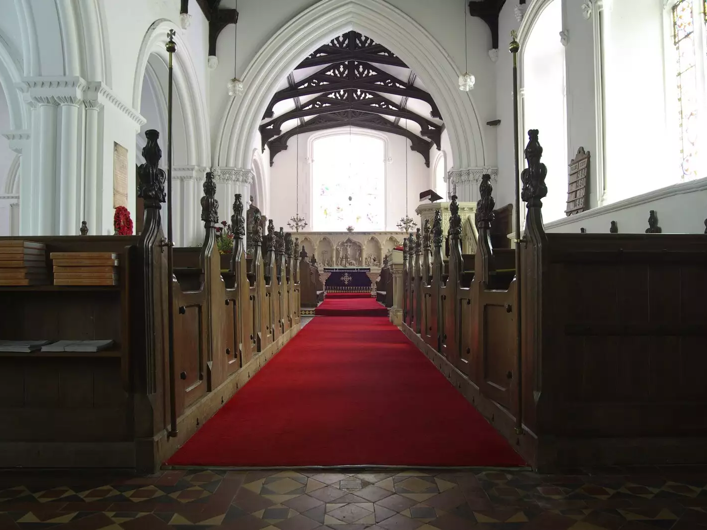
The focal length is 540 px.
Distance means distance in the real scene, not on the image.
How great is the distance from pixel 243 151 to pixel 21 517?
10.4 meters

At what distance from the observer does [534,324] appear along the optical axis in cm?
211

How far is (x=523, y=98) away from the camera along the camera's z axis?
9.10 meters

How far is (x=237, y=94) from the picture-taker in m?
11.0

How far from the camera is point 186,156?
10754 mm

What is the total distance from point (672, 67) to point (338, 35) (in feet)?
24.4

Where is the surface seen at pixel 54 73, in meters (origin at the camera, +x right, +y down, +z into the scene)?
(-3.20, -2.05, 5.82)

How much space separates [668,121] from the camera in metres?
5.80

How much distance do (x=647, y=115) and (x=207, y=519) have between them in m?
6.16

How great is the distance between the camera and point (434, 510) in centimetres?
170

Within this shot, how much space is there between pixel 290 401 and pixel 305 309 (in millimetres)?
7085

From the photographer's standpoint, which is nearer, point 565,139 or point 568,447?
point 568,447

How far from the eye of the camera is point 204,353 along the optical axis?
9.39 ft

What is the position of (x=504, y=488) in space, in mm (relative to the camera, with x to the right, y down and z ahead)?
(531, 785, 1874)

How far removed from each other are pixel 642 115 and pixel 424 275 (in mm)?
3158

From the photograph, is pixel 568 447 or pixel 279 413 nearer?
pixel 568 447

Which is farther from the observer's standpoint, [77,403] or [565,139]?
[565,139]

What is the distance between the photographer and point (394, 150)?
788 inches

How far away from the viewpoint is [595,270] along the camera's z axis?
2155 millimetres

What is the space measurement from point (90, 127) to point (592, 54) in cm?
584

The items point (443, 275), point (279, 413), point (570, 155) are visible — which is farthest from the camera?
point (570, 155)

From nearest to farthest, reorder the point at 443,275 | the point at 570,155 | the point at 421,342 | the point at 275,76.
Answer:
the point at 443,275
the point at 421,342
the point at 570,155
the point at 275,76

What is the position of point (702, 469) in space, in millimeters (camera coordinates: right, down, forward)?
(1342, 788, 2030)
